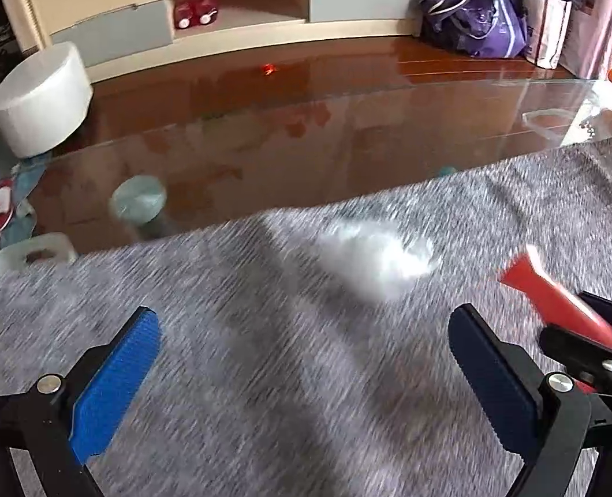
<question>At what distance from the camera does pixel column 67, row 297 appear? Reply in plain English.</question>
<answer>The camera is 7.4 inches from pixel column 67, row 297.</answer>
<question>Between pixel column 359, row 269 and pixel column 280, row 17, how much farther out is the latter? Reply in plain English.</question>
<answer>Pixel column 280, row 17 is 35.7 inches farther back.</answer>
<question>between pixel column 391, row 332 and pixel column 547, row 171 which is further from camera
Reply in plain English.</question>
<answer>It would be pixel column 547, row 171.</answer>
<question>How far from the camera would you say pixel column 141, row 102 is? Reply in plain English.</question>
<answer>Roughly 38.5 inches.</answer>
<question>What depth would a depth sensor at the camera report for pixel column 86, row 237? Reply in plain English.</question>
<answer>It's about 8.9 inches away.</answer>
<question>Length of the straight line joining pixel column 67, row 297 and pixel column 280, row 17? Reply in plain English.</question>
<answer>I'd say 49.8 inches.</answer>
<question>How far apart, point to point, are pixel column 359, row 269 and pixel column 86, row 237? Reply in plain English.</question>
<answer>The distance is about 7.6 inches.</answer>
